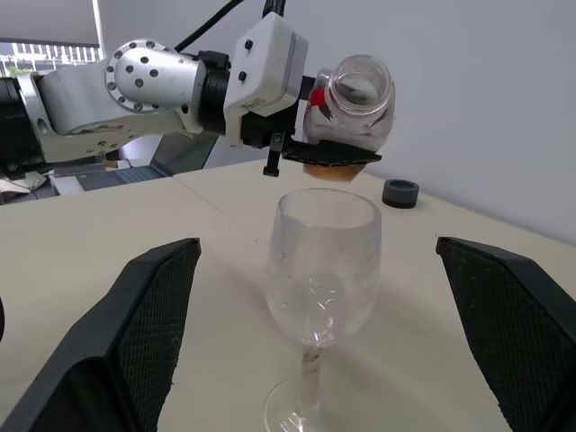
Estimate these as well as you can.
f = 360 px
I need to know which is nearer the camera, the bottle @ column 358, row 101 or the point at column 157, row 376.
The point at column 157, row 376.

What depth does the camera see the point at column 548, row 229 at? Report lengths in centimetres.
Approx. 56.0 centimetres.

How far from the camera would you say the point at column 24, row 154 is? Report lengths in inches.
Approx. 9.8 inches.

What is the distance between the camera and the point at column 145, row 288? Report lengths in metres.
Approx. 0.069 metres.

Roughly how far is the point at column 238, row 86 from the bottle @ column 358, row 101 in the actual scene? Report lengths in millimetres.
Approx. 75 millimetres.

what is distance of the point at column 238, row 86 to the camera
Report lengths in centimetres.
Approx. 22.1 centimetres.

